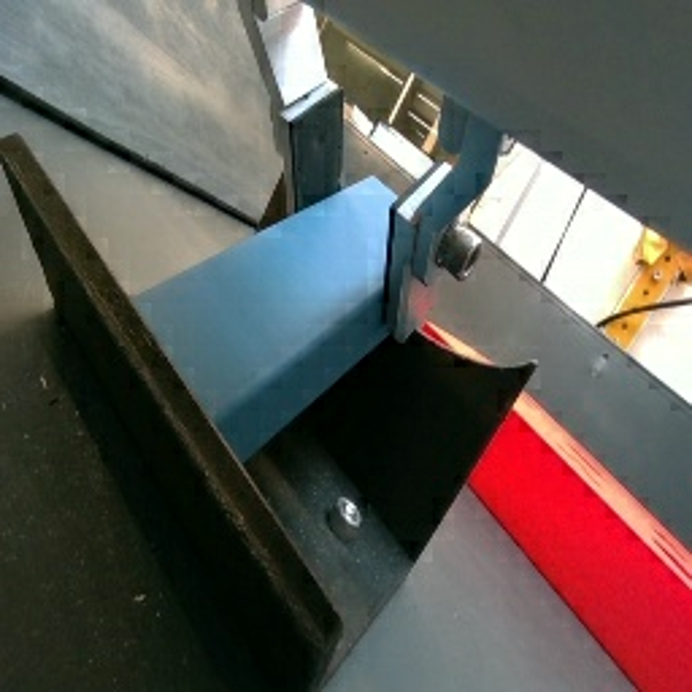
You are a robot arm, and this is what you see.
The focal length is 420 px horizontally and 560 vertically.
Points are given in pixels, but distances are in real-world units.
**Please determine how far apart the spot at (39, 658) and the spot at (179, 514) are. Tell me briefly.**
roughly 3.3 centimeters

**Estimate the distance that separates the spot at (355, 150) and the spot at (490, 290). Answer in a sentence.**
It's about 27.0 centimeters.

**How far back from the lens is the spot at (355, 150)? Answer in a sentence.**
The depth is 66.8 centimeters.

**distance camera the spot at (182, 95)
Tell me briefly.**
Roughly 35.8 centimeters.

**how far is it the spot at (39, 639) to the spot at (41, 436)
Tell me briefly.**
About 3.9 centimeters, straight-line.

**How much larger is the depth of the spot at (490, 290) than that of the spot at (179, 514)? Tell me briefly.**
Looks like 47.3 centimeters.

